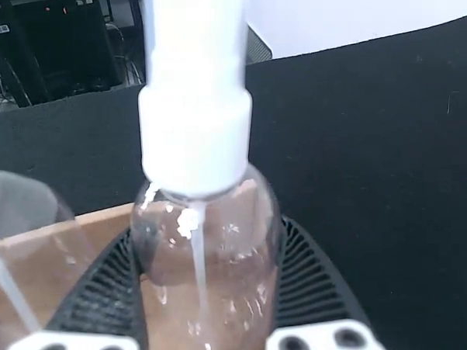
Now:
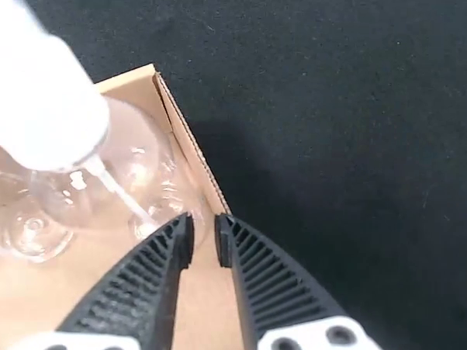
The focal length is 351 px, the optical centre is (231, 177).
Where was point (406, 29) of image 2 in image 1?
out of view
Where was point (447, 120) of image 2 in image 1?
out of view
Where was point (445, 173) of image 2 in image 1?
out of view
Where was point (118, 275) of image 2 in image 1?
on the gripper
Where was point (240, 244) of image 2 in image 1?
on the gripper
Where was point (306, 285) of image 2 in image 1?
on the gripper
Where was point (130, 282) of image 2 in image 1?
on the gripper
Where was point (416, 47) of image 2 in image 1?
out of view
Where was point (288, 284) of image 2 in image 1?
on the gripper
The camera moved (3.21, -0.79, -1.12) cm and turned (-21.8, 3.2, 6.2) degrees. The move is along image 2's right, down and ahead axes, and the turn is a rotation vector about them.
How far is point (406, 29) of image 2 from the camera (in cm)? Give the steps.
In image 1: out of view, so can't triangulate
Depth by eye ≈ 21.7 cm
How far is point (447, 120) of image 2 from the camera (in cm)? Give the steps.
In image 1: out of view, so can't triangulate
Depth by eye ≈ 19.5 cm
